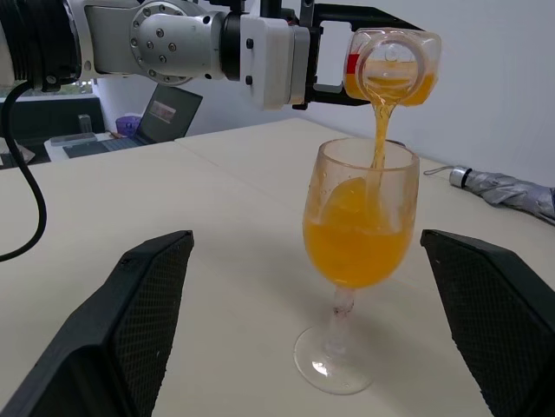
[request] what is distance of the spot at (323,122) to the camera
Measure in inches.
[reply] 33.0
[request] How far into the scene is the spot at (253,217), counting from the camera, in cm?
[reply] 44.3
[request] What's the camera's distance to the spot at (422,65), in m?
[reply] 0.169
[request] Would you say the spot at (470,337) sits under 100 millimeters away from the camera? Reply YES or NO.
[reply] YES
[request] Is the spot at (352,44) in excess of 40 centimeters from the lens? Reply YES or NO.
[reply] NO
